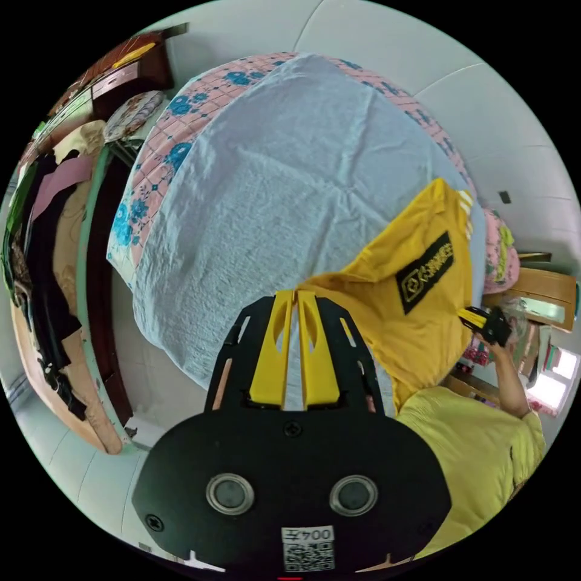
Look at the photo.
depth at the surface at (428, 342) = 18.4in
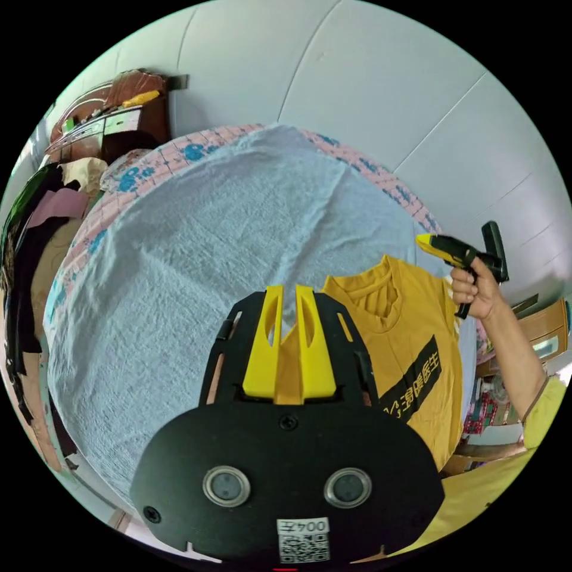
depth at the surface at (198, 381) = 7.6in
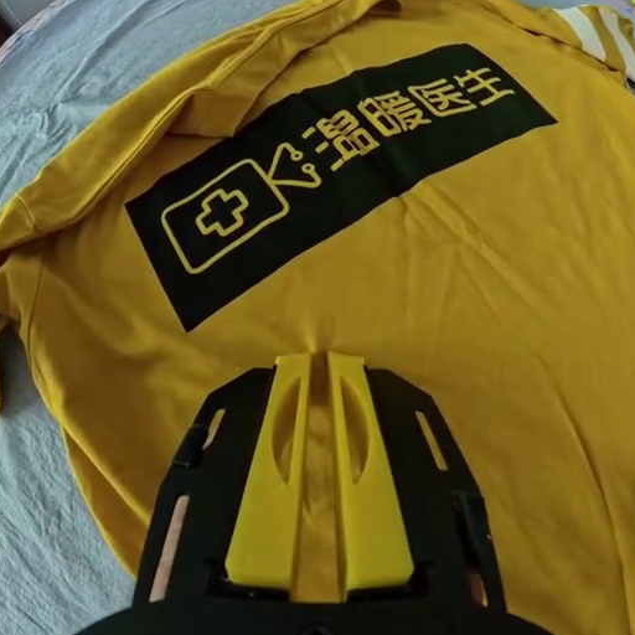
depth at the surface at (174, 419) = 7.9in
